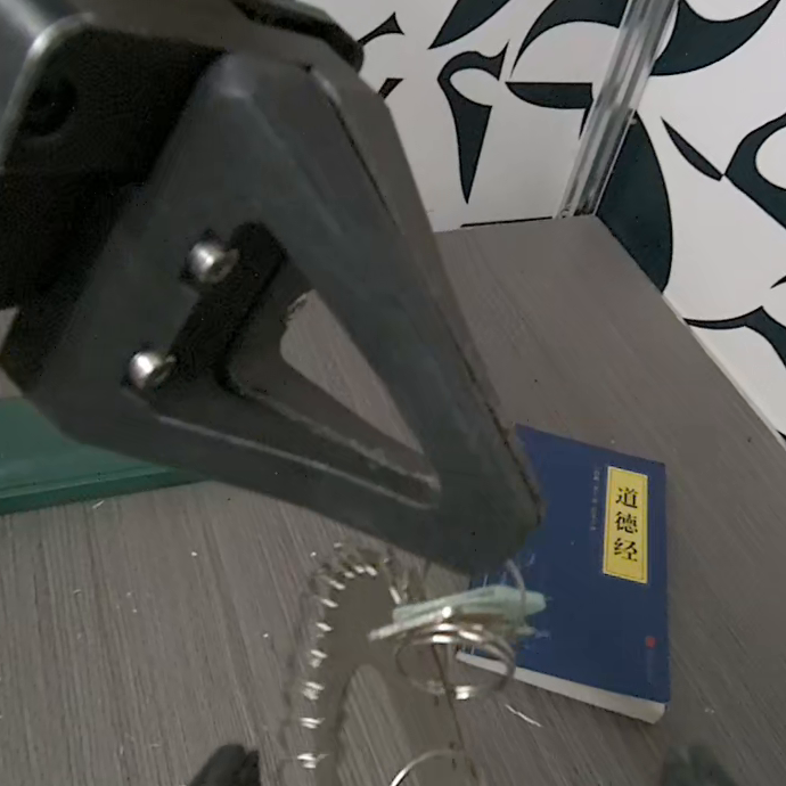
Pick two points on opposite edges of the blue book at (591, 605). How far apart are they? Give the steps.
True size ≈ 18.2 cm
Edges: (587, 445), (595, 705)
Apparent size = √((595 - 587)² + (705 - 445)²) = 260 px
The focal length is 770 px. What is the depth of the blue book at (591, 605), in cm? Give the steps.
Depth = focal length × true size / apparent size = 770 × 18.2 / 260 = 53.9 cm
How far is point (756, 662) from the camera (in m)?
0.516
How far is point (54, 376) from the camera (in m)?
0.125
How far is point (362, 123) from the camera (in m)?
0.124
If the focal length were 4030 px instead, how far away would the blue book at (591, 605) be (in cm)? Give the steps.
Depth = focal length × true size / apparent size = 4030 × 18.2 / 260 = 282.1 cm
